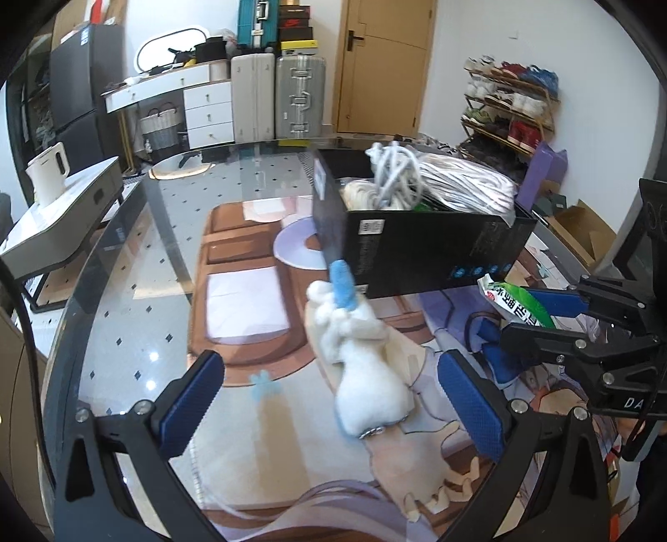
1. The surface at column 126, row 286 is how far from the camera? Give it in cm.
Around 17.9 cm.
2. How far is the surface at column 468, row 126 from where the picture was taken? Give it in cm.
138.3 cm.
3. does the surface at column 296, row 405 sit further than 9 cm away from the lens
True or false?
True.
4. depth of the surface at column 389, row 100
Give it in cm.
It's 199.5 cm away.
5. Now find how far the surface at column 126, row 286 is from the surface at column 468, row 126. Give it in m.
Estimated: 1.977 m.
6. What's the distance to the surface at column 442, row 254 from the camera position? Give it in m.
Close to 0.166 m.
